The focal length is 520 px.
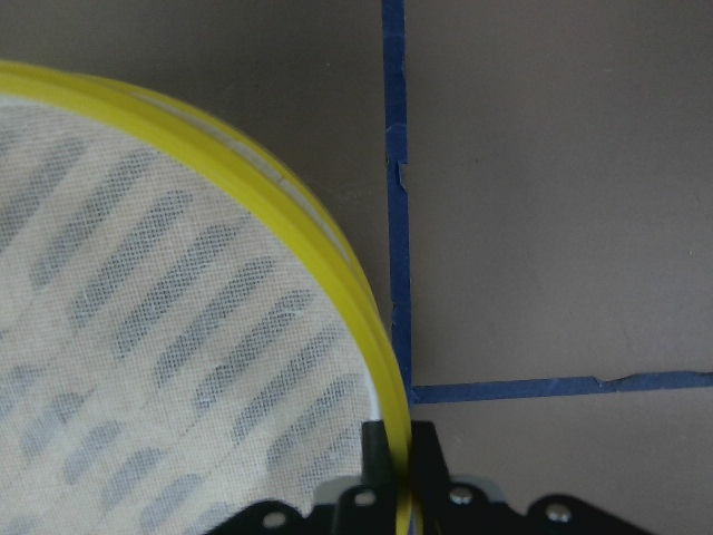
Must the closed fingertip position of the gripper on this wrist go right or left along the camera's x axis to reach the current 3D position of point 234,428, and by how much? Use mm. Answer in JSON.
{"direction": "left", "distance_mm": 53}

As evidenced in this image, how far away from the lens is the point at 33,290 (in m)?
0.16

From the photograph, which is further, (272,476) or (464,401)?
(464,401)

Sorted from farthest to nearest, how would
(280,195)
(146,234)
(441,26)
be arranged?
(441,26) > (146,234) > (280,195)

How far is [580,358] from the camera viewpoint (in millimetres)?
271

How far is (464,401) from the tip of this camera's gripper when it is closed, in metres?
0.12

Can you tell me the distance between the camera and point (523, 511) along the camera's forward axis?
0.29m

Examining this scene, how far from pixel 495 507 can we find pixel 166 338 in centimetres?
10.8

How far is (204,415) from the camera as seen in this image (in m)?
0.17

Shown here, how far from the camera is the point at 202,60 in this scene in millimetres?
232

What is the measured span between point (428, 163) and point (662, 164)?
11.6 cm

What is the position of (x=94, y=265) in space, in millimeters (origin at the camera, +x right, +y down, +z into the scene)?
(-80, -1, 157)

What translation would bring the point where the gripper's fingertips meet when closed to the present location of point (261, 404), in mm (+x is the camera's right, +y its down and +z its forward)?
(-44, -14, 9)

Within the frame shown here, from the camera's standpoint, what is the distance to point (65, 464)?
0.563 feet

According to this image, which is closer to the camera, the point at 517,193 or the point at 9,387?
the point at 9,387

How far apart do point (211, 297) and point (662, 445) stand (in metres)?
0.26

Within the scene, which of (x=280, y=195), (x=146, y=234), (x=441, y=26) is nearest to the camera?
(x=280, y=195)

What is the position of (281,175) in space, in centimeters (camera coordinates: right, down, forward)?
(-2.0, -2.5, 13.6)

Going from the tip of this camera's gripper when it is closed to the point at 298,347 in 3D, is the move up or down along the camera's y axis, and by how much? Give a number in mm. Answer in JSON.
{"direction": "up", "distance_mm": 33}

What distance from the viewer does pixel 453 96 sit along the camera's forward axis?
241 mm

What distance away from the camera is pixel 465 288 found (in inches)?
10.25

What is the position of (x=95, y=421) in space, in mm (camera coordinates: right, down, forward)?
(-86, 50, 169)

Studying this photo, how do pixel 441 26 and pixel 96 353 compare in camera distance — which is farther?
pixel 441 26

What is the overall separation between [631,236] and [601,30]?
0.327 feet

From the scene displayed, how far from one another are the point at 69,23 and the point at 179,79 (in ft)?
0.17

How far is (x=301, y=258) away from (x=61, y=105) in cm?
6.1

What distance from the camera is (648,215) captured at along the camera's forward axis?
0.26m
